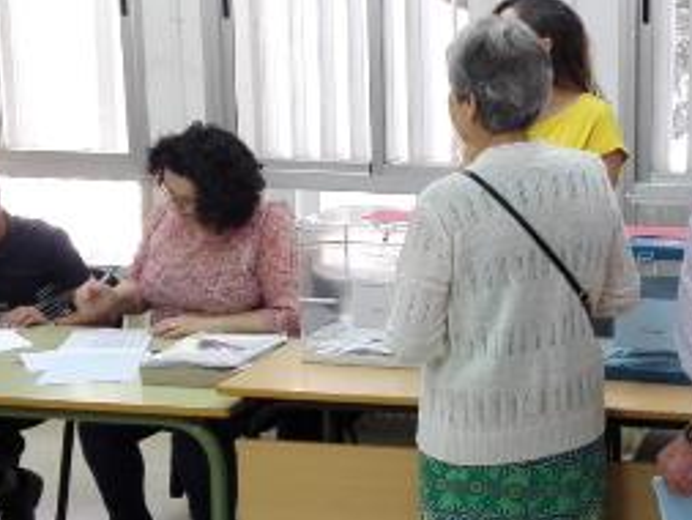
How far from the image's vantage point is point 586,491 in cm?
251

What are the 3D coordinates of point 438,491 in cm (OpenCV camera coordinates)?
(16, 40, 251)

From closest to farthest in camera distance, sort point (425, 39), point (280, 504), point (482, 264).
point (482, 264), point (280, 504), point (425, 39)

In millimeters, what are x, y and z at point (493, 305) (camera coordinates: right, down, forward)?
(240, 73, 2372)

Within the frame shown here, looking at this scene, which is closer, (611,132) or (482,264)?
(482,264)

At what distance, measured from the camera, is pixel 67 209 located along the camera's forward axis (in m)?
5.58

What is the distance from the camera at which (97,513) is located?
4293 millimetres

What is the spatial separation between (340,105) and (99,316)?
4.92 ft

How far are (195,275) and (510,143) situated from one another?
148 centimetres

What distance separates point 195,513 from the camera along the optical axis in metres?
3.55

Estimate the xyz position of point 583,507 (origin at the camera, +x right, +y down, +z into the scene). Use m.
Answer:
(0.41, 0.43, 2.51)

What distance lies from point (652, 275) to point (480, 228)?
638mm

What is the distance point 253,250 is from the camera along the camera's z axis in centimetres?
368

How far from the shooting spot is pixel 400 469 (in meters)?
2.85

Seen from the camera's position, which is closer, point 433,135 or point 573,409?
point 573,409

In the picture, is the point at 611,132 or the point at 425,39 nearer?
the point at 611,132

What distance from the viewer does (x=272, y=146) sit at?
5.14 meters

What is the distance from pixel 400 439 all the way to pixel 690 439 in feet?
3.77

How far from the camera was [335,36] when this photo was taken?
16.3 ft

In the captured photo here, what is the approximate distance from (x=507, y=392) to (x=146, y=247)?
163cm

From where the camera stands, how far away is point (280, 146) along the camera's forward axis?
5120 millimetres

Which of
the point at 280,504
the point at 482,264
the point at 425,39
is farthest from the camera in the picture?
the point at 425,39

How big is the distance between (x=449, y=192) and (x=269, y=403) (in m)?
0.85
